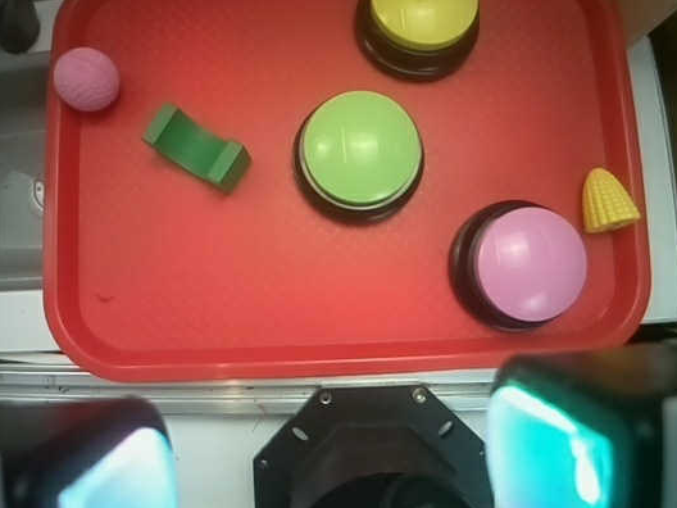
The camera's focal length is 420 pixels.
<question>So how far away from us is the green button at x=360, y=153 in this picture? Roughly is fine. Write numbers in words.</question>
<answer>Twenty-seven centimetres.</answer>
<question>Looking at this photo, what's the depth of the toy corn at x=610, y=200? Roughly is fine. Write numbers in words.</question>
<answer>Twenty-eight centimetres.</answer>
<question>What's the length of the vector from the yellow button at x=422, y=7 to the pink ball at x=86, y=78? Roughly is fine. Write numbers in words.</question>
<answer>Twenty-two centimetres.</answer>
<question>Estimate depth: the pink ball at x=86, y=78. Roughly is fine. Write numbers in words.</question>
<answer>Twenty-six centimetres.</answer>
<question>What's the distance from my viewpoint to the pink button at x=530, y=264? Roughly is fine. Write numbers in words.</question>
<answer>Twenty-five centimetres.</answer>
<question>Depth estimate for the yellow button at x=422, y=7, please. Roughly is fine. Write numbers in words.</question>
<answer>Twenty-seven centimetres.</answer>
